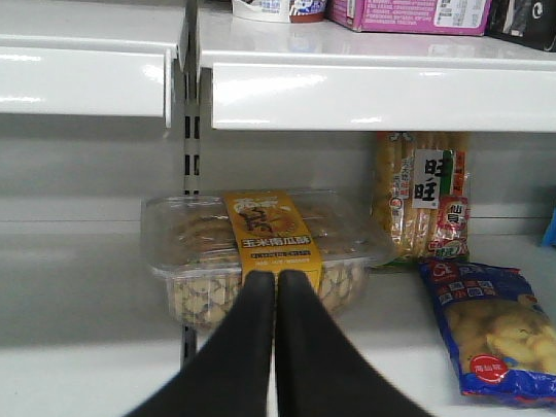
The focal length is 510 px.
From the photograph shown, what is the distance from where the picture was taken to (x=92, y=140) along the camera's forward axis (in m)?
0.595

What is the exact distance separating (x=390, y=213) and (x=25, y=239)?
17.30 inches

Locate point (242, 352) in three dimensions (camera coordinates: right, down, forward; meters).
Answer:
(-0.006, 0.023, 0.082)

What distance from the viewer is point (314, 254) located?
0.461 metres

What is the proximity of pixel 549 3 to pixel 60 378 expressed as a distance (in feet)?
1.464

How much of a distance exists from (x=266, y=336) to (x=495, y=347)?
0.419 metres

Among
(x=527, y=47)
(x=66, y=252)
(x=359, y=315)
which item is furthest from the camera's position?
(x=66, y=252)

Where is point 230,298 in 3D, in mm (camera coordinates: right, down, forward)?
(-43, 81, 467)

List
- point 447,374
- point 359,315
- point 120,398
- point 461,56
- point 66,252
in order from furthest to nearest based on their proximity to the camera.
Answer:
point 66,252 → point 359,315 → point 447,374 → point 120,398 → point 461,56

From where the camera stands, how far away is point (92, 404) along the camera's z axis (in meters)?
0.416

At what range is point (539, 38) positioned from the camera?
274 mm

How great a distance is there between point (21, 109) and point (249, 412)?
203mm

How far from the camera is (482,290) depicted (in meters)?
0.520

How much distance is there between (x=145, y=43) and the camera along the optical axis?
23.1cm

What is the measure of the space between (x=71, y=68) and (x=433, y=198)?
0.466 m

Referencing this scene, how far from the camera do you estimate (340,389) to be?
0.072 metres

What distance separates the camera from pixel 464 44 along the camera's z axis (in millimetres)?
280

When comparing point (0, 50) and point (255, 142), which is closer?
point (0, 50)

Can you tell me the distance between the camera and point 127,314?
1.694 ft

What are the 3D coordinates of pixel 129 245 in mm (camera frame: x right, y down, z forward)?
(-182, 45, 627)

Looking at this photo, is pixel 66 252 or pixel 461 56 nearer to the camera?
pixel 461 56

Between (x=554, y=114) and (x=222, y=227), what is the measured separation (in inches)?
12.88
